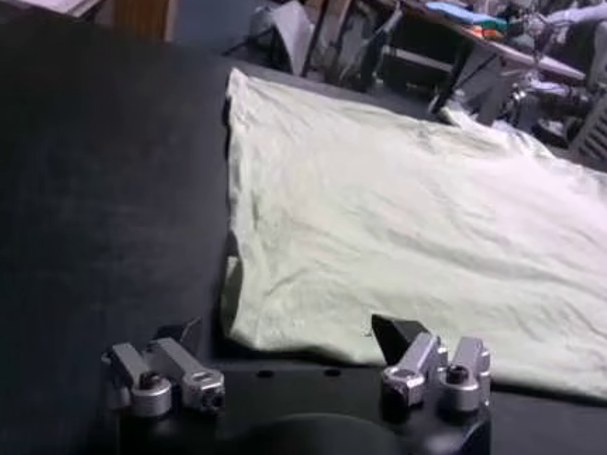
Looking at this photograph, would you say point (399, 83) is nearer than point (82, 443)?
No

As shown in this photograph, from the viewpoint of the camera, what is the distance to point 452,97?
10.598 feet

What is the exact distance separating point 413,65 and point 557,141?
136.7 centimetres

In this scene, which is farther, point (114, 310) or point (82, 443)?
point (114, 310)

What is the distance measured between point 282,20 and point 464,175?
2894 millimetres

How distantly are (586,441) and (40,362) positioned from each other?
29.2 cm

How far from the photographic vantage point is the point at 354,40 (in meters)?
4.143

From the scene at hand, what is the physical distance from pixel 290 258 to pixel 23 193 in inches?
6.97

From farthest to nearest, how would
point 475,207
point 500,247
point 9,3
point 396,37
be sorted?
point 396,37, point 9,3, point 475,207, point 500,247

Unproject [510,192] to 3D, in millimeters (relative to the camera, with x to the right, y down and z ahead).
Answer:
(234, -40, 541)

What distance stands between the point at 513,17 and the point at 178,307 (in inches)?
112.89

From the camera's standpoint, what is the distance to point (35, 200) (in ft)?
0.918

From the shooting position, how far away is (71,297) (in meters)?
0.230

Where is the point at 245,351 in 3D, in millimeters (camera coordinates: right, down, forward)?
(-31, 65, 242)

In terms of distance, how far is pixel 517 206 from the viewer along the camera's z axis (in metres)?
0.513

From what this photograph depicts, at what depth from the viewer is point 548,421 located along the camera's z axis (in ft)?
0.905

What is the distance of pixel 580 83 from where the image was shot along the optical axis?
1713mm

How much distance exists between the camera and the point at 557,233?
1.609ft

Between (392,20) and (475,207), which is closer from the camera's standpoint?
(475,207)

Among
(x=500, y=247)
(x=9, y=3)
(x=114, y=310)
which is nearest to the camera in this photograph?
(x=114, y=310)

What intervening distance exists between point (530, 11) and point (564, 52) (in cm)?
28.6

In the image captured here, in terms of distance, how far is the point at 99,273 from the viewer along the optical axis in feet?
0.820

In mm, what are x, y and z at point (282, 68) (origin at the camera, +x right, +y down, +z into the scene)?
(-159, -1168, 3367)
